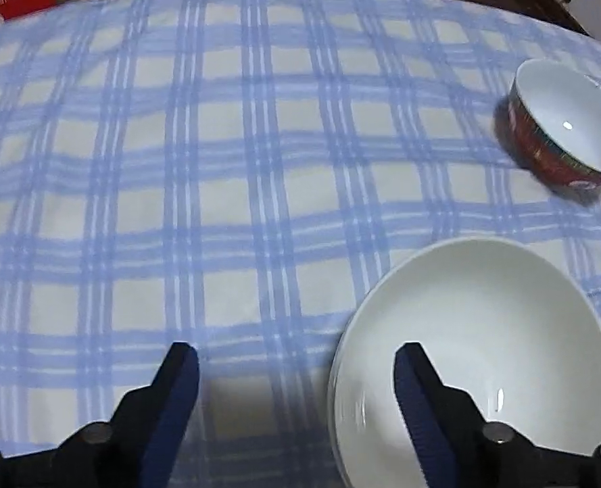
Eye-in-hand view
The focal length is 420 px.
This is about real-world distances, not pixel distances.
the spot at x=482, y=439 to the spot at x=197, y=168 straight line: 0.212 meters
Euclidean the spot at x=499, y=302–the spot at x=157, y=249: 0.177 meters
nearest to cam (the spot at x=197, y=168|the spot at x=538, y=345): the spot at x=538, y=345
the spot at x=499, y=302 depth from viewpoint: 0.181 meters
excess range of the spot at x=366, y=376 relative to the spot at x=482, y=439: 0.097 meters
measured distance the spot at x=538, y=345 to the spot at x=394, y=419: 0.080 meters
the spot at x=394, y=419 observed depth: 0.166 meters
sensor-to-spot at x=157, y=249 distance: 0.217 meters
